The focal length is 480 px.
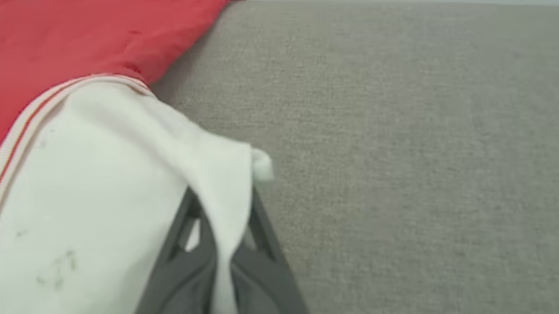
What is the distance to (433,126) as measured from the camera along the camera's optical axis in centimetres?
26.1

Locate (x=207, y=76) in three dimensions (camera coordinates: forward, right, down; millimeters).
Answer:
(296, -46, -51)

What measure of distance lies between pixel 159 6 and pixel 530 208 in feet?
0.980

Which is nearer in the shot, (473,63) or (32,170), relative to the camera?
(32,170)

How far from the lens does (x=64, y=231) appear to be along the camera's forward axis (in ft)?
0.409

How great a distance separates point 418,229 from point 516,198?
5.0 centimetres

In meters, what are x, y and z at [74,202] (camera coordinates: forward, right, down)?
(0.128, -0.059, 0.013)

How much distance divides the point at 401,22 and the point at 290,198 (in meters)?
0.205

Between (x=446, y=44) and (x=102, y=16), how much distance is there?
256 mm

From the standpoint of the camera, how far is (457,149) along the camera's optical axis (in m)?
0.247

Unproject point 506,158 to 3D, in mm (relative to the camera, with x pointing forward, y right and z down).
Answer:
(244, 110, 1)

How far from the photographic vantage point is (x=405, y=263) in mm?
198

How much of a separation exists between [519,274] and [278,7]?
0.893ft

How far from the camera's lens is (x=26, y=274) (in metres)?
0.121

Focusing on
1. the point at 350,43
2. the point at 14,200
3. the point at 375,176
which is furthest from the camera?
the point at 350,43

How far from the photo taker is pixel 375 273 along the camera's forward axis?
0.194 m

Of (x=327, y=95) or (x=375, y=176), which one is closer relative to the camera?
(x=375, y=176)

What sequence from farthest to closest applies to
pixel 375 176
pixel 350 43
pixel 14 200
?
1. pixel 350 43
2. pixel 375 176
3. pixel 14 200

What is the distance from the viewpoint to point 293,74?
0.298 meters

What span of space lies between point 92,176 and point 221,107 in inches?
5.66

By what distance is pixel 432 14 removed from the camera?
0.378 metres

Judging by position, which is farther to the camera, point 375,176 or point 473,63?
point 473,63

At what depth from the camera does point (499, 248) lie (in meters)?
0.205
